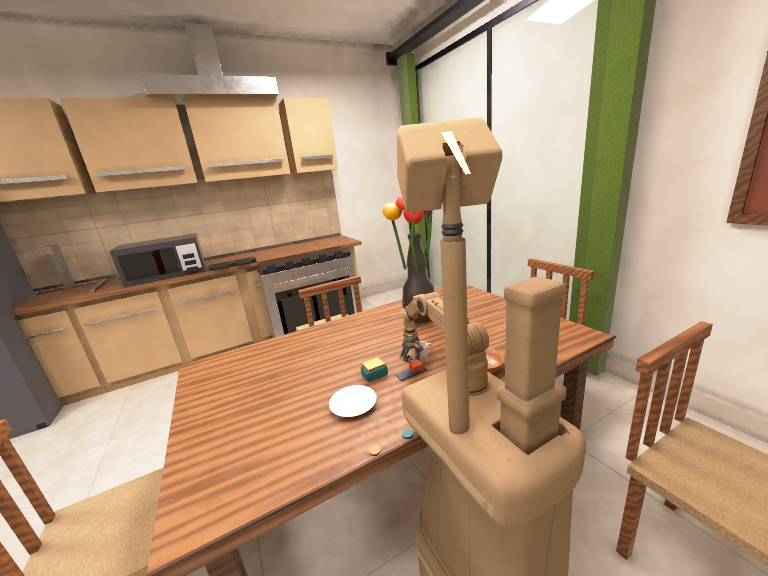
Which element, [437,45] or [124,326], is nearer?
[124,326]

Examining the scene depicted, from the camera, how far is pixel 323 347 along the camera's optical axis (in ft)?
5.497

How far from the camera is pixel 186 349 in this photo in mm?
3122

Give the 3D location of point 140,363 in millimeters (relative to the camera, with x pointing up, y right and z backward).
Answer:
(-686, -2211, -2948)

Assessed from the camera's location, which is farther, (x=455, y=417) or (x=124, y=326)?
(x=124, y=326)

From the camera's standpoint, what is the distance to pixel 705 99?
1.665m

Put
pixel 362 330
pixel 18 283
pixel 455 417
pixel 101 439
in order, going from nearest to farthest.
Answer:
pixel 455 417
pixel 362 330
pixel 101 439
pixel 18 283

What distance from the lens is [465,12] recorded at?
105.87 inches

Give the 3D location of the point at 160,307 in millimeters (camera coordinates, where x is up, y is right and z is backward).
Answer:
(-175, -2005, -2912)

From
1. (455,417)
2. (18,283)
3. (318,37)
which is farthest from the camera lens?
(318,37)

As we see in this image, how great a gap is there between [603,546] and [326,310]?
184.4 centimetres

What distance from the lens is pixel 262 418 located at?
1.209 meters

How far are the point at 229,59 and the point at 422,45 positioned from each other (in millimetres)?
1953

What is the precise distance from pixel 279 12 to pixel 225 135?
3.793ft

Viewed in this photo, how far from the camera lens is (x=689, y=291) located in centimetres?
191.6

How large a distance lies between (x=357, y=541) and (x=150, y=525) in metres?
0.847

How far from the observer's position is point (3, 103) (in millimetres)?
2360

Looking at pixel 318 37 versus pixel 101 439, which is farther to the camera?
pixel 318 37

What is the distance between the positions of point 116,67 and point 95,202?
46.49 inches

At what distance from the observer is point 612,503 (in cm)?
153.3

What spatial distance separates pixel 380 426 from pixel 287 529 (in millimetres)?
960

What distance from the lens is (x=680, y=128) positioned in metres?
1.777

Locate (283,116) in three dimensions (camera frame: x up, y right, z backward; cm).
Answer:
(177.0, -103.7, -335.0)
